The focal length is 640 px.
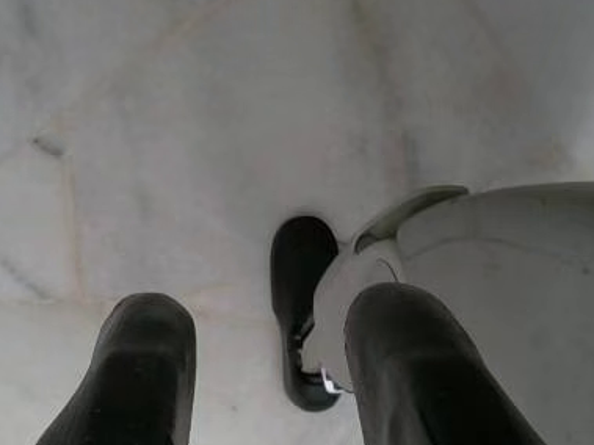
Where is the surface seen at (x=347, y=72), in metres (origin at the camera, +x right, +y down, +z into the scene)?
(0.047, -0.146, 0.649)

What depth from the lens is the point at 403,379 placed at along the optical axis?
7.7cm

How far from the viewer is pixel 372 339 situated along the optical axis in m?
0.091

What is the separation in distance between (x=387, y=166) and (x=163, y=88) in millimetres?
234

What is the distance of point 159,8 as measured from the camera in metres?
0.630

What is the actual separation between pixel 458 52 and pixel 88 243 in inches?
16.21

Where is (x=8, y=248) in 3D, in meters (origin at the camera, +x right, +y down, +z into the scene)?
(-0.290, 0.025, 0.618)

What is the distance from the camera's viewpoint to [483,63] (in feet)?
2.181

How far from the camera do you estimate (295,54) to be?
25.34 inches

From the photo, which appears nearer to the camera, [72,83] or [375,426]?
[375,426]

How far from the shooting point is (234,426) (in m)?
0.636

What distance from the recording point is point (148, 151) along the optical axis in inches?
24.77

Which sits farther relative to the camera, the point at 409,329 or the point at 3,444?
the point at 3,444

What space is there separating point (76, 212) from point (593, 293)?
21.94 inches

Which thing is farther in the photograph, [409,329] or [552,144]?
[552,144]

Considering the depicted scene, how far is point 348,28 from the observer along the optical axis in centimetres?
65.0

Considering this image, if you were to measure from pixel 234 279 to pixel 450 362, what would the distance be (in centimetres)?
56.6

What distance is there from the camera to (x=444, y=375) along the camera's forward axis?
2.97 inches

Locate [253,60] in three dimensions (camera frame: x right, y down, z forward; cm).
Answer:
(-4.4, -15.8, 63.9)

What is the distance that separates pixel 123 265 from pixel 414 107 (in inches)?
12.95

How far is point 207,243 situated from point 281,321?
10.7 cm
